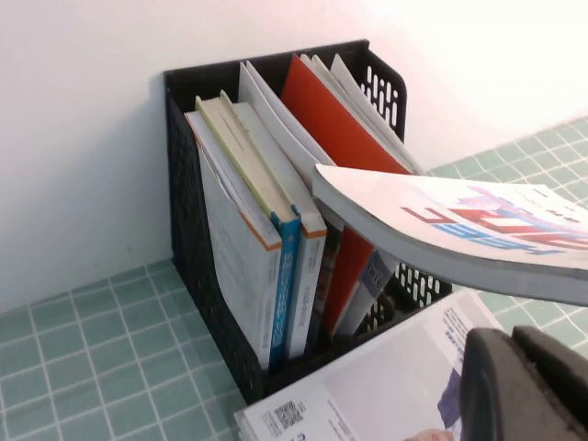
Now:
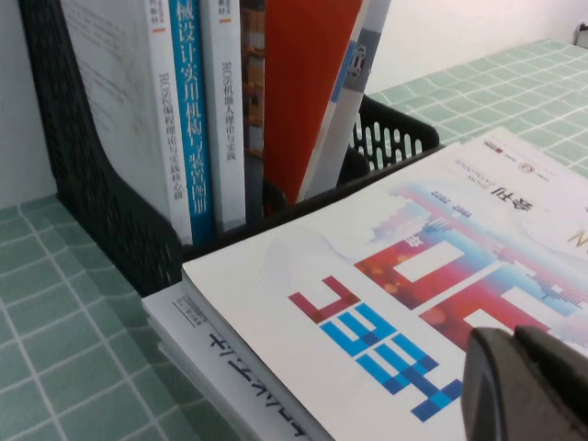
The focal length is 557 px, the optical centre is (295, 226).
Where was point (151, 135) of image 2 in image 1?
[254, 315]
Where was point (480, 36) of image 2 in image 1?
[536, 120]
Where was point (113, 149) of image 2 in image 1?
[225, 289]
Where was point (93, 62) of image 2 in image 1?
[222, 247]
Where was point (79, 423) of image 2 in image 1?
out of view
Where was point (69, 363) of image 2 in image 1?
[180, 416]
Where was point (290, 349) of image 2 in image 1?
out of view
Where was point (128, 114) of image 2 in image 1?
[240, 291]
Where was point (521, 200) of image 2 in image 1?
hidden
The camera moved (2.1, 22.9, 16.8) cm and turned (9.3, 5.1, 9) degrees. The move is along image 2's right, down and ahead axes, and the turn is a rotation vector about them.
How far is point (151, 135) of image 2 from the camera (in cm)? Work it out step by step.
Same point in image 1: (254, 315)
Lens distortion: small
With the camera's turn undone = (254, 315) rotated by (-9.3, -5.1, -9) degrees = (224, 422)
Shift in y = 422 − 135 = 287 px
Pixels from centre = 422 − 226 = 196 px
Depth = (focal length × move down − pixels from centre × move ahead) / shift = (557 × 22.9 − 196 × 16.8) / 287 = (12755.3 − 3292.8) / 287 = 9462.5 / 287 = 33.0 cm
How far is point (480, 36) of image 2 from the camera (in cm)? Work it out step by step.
Same point in image 1: (536, 120)
Lens distortion: small
With the camera's turn undone = (536, 120) rotated by (-9.3, -5.1, -9) degrees = (463, 183)
Shift in y = 183 − 36 = 147 px
Pixels from centre = 183 − 226 = -43 px
Depth = (focal length × move down − pixels from centre × move ahead) / shift = (557 × 22.9 − (-43) × 16.8) / 147 = (12755.3 − (-722.4)) / 147 = 13477.7 / 147 = 91.7 cm
